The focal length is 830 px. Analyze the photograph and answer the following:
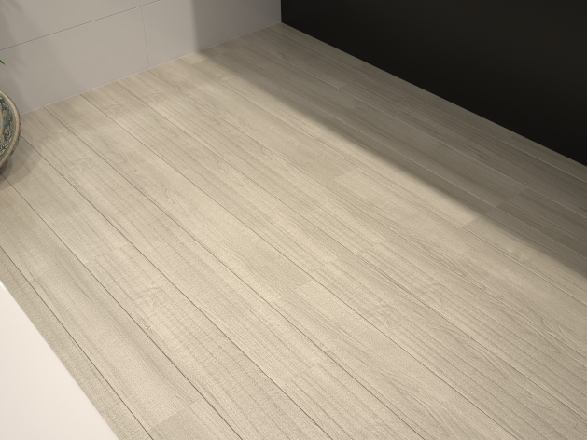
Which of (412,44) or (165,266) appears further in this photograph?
(412,44)

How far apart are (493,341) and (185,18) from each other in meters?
1.95

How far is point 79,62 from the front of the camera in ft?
10.5

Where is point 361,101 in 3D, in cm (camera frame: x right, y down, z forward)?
(26, -45, 316)

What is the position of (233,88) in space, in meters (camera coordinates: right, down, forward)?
(-0.24, -0.53, 3.27)

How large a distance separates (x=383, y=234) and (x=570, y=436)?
80 cm

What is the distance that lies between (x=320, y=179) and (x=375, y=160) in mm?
217

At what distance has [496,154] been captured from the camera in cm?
285

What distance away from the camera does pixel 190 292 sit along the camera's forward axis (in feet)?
7.58

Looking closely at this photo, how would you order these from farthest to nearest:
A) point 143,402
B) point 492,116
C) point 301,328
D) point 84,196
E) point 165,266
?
point 492,116 > point 84,196 > point 165,266 > point 301,328 > point 143,402

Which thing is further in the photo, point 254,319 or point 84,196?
point 84,196

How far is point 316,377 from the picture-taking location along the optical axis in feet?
6.78

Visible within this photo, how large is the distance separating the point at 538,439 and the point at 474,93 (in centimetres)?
145

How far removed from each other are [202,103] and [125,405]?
58.3 inches

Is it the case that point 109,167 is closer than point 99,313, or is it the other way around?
point 99,313

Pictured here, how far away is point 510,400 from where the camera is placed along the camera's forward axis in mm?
2009

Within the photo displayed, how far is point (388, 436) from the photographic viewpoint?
1.93 m

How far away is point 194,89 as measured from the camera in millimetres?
3269

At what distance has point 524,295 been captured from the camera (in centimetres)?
229

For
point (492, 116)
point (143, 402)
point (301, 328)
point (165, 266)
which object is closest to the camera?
point (143, 402)

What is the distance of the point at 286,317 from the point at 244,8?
182 cm

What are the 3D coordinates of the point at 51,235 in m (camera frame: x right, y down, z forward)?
(-0.75, 0.05, 2.52)

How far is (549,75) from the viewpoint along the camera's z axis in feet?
8.98
